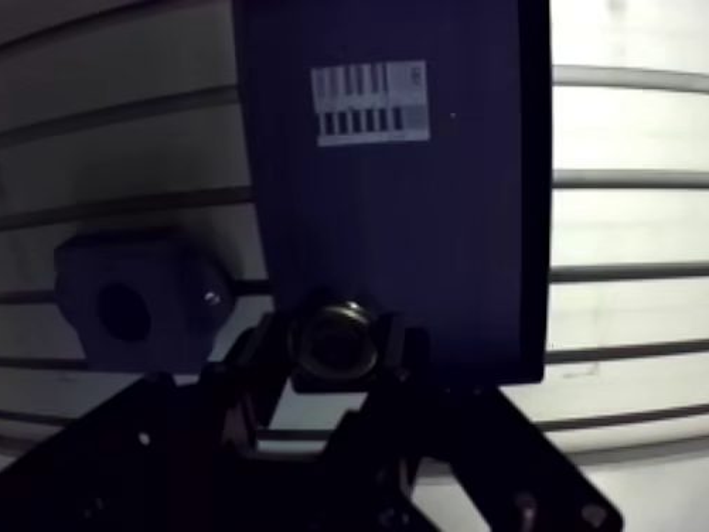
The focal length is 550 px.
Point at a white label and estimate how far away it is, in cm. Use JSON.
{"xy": [371, 95], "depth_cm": 22.7}
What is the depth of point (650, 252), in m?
0.266
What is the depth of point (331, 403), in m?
0.302
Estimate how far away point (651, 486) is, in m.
0.324
